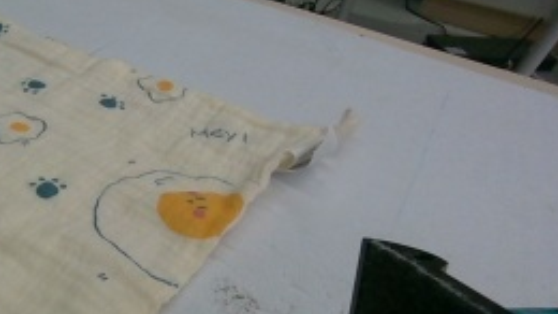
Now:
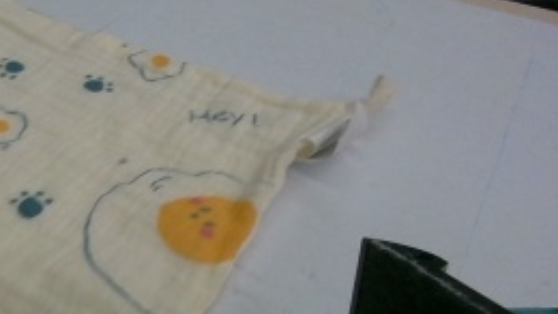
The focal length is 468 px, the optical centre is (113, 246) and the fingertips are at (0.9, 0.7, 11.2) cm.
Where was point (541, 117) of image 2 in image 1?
[453, 138]
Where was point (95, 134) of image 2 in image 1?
[108, 141]
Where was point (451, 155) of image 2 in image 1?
[392, 168]
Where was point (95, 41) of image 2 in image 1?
[108, 67]
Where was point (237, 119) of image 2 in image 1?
[230, 136]
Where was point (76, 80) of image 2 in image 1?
[92, 98]
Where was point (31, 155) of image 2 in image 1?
[48, 151]
